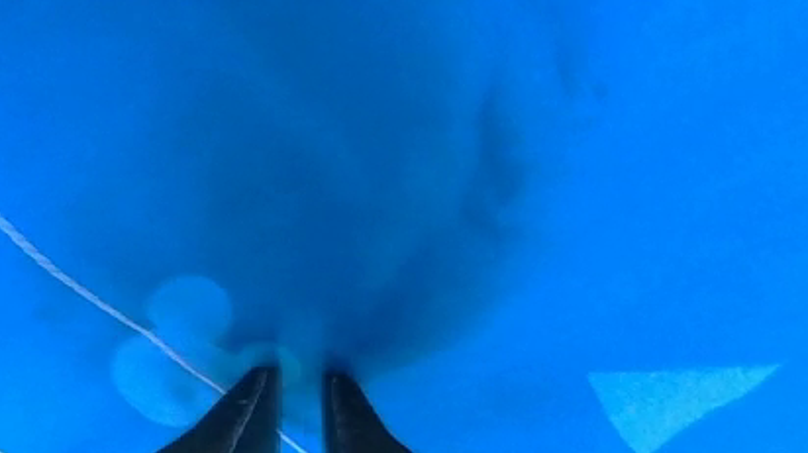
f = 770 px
hand lateral shift for the blue placemat at pixel (689, 110)	right by 5.8 cm
remaining gripper advance to the blue placemat at pixel (689, 110)	1.1 cm
